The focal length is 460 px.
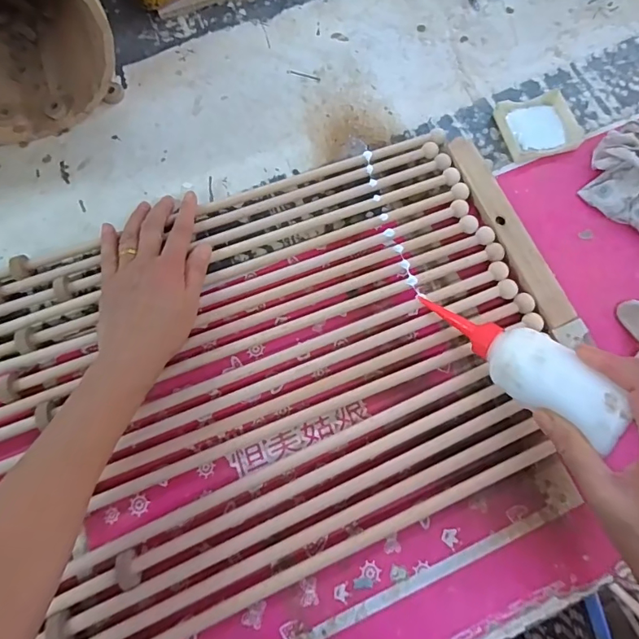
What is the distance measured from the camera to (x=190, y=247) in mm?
439

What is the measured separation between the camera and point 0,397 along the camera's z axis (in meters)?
0.424

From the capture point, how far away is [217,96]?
50.1cm

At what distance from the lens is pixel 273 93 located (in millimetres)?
500

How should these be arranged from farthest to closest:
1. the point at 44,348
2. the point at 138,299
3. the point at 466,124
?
1. the point at 466,124
2. the point at 44,348
3. the point at 138,299

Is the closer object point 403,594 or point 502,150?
point 403,594

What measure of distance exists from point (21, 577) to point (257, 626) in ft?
0.597

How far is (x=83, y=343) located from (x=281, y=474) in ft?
0.729

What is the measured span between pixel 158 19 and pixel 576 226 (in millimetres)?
548

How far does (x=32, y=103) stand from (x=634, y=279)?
671mm

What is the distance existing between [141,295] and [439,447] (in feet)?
0.949

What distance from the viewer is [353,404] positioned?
1.423 ft

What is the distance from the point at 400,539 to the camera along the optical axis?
1.355ft

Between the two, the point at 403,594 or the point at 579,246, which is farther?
the point at 579,246

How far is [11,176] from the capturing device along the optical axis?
48.1cm

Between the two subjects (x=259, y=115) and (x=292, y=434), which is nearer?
(x=292, y=434)

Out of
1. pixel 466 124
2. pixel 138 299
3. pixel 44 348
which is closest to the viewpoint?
pixel 138 299

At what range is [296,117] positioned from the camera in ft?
1.624

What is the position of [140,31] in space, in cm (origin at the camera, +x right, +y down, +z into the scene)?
(-22.3, -36.1, 51.8)

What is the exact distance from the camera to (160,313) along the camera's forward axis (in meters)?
0.396

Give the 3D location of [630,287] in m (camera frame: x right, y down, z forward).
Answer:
(0.303, -0.036, 0.446)

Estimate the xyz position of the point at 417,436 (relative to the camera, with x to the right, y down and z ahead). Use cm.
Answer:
(8.6, 9.6, 42.6)

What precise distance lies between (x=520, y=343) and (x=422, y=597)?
214mm
